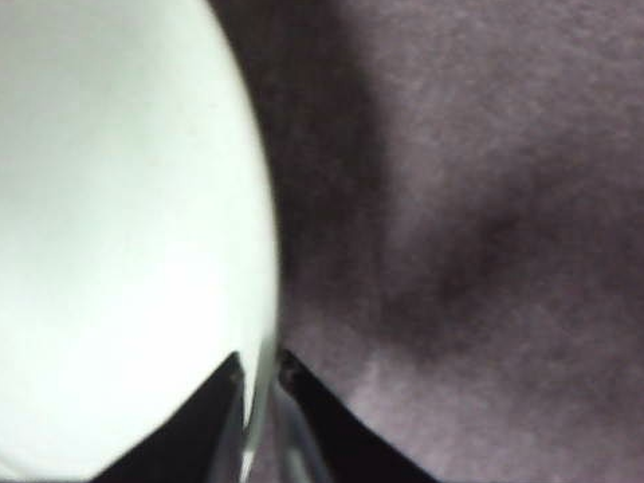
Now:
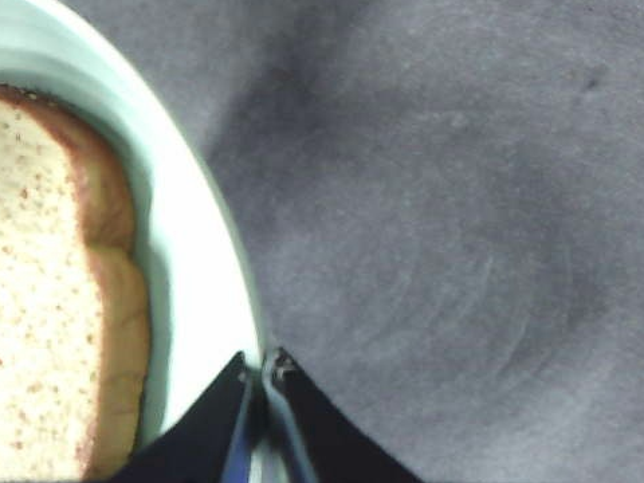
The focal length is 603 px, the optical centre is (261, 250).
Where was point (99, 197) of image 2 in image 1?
out of view
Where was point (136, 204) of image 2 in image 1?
out of view
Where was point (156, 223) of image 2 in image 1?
out of view
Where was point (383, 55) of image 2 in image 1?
out of view
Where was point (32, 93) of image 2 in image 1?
out of view
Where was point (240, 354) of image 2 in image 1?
on the gripper
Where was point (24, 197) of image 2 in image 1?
out of view
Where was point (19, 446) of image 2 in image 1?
out of view
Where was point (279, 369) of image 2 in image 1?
on the gripper
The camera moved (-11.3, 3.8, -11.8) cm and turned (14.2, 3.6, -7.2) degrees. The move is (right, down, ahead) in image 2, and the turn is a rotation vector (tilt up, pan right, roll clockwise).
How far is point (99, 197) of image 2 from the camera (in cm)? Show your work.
In image 1: out of view, so can't triangulate
Depth by eye ≈ 16.0 cm
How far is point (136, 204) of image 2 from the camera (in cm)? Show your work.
In image 1: out of view, so can't triangulate
Depth by eye ≈ 16.8 cm
